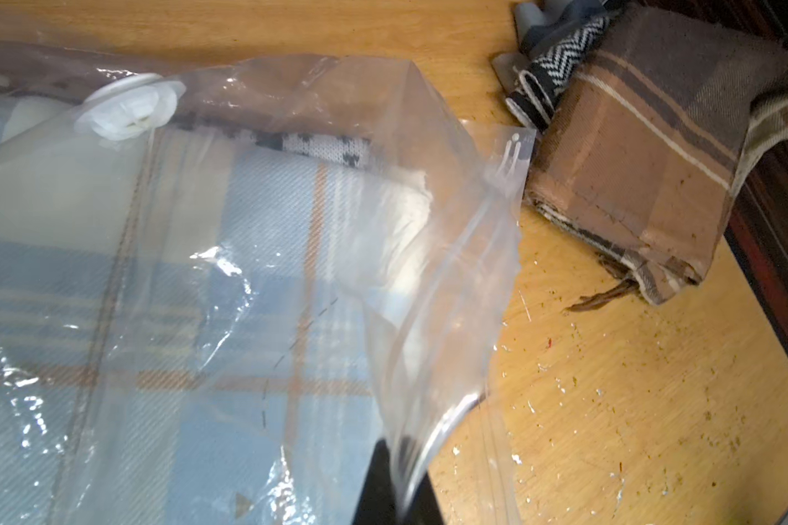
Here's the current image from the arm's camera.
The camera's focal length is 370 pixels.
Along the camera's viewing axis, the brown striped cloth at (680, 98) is 15.2 in out.
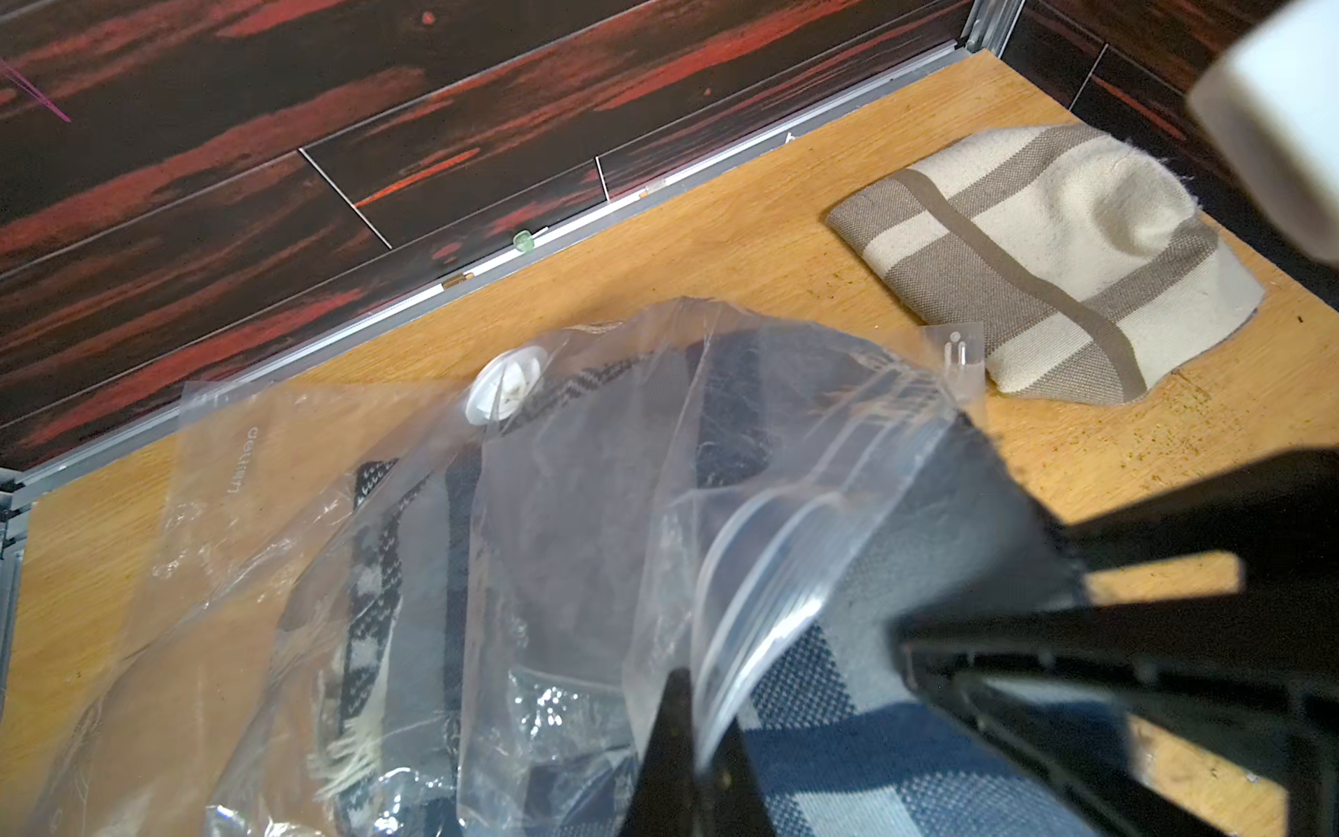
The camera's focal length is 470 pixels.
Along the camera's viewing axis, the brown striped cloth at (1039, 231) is 16.3 in out.
